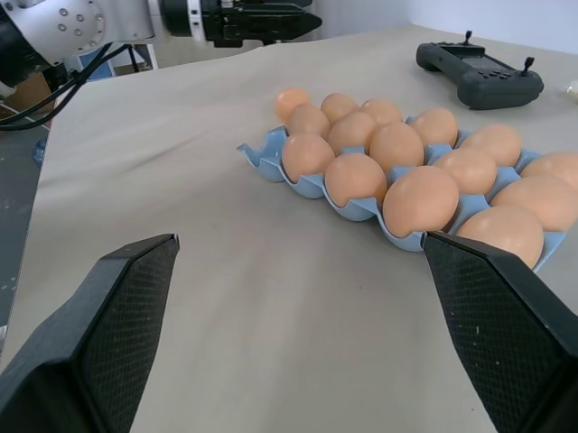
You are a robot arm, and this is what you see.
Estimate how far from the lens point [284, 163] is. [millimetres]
Point [284, 163] sits about 288 mm away.
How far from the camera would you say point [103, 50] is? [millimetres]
Depth: 325 mm.
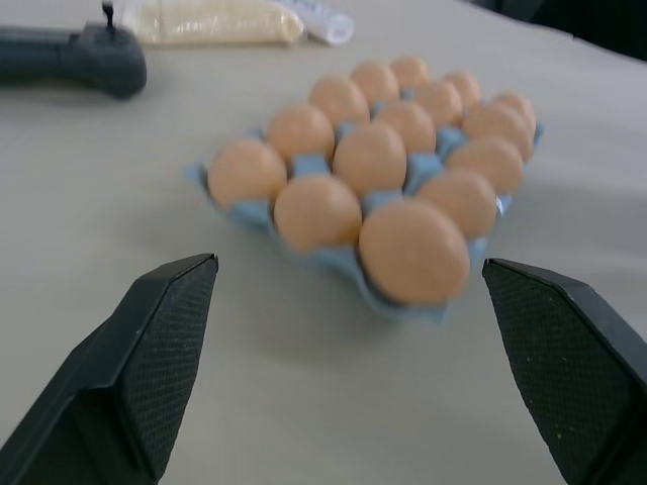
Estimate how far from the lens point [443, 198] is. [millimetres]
Point [443, 198] sits about 191 mm away.
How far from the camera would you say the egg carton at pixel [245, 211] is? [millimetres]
Depth: 185 mm.
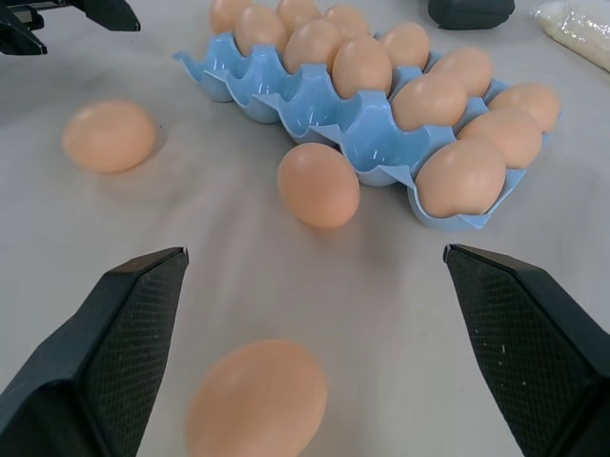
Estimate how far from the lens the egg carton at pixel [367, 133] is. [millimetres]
The egg carton at pixel [367, 133] sits about 241 mm away.
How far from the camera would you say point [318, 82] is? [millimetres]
Depth: 258 mm.
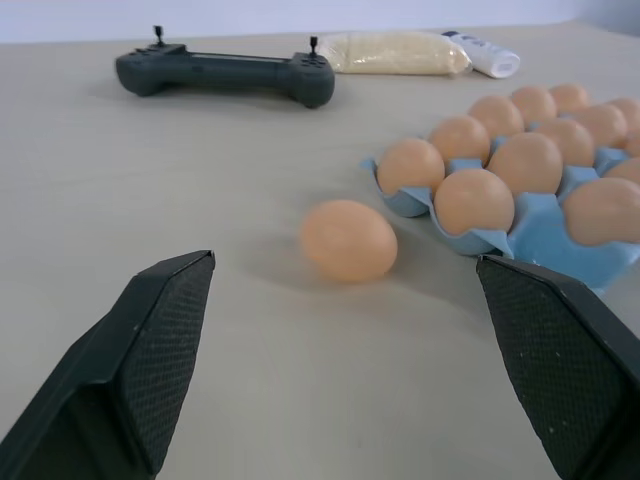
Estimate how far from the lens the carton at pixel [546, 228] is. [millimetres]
The carton at pixel [546, 228] sits about 191 mm away.
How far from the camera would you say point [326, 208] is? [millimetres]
Depth: 190 mm.
